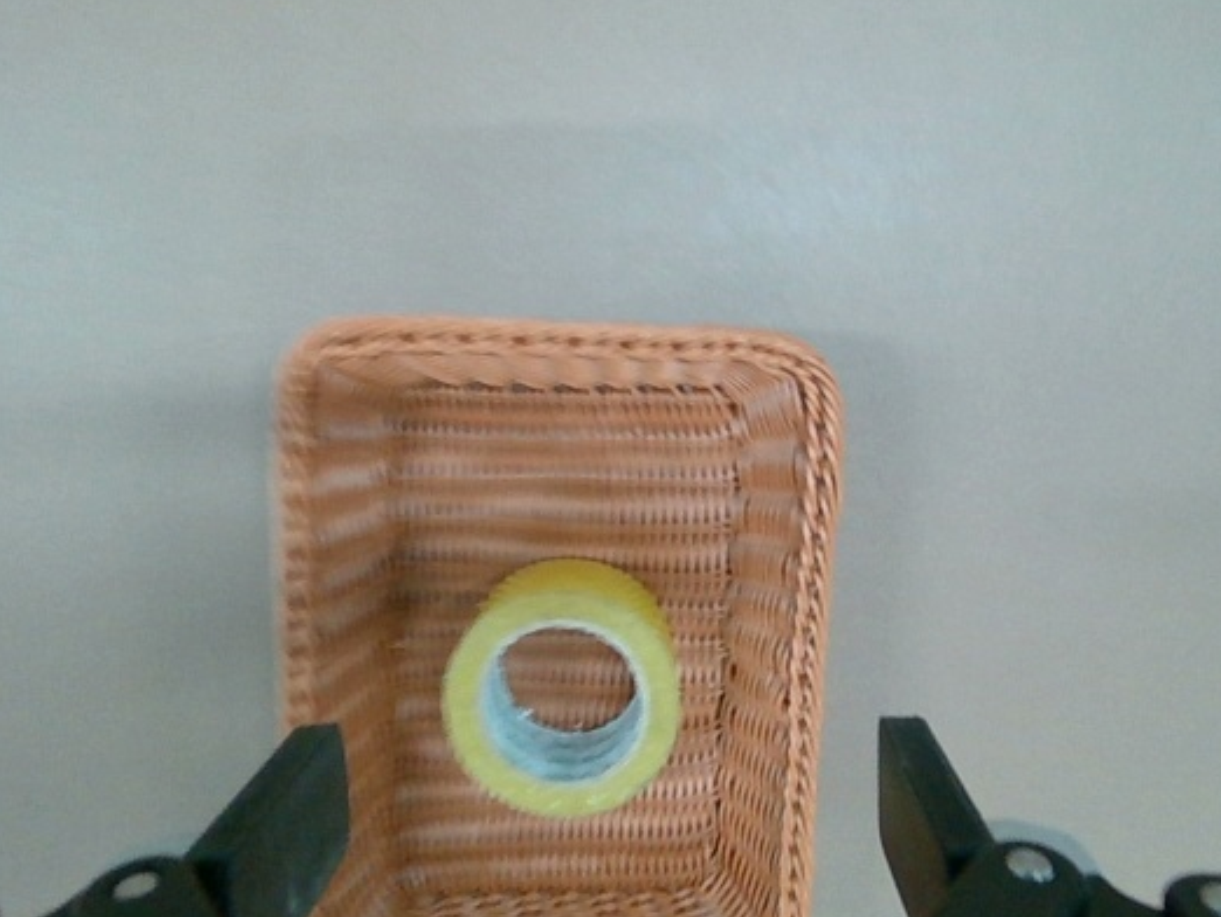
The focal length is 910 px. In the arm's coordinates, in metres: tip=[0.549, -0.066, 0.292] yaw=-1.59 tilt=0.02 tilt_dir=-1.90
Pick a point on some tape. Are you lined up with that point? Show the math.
Tape: pixel (550, 770)
Where the gripper would land: (634, 458)
Gap right in the image ≈ -0.042 m
Gap up in the image ≈ -0.148 m
Image right, in the arm's axes = (cos(yaw), sin(yaw)) = (cos(-1.59), sin(-1.59)) = (-0.019, -1.000)
Image up, in the arm's axes = (-sin(yaw), cos(yaw)) = (1.000, -0.019)
Move = gap right × image right + gap up × image up = -0.042 × (-0.019, -1.000) + (-0.148) × (1.000, -0.019) = (-0.147, 0.045) m
Goal = tip + move = (0.549, -0.066) + (-0.147, 0.045) = (0.402, -0.021) m
Distance to move = √((-0.147)² + 0.045²) = 0.154 m
Lined up (within 0.02 m)? 0.154 ≥ 0.02, so no
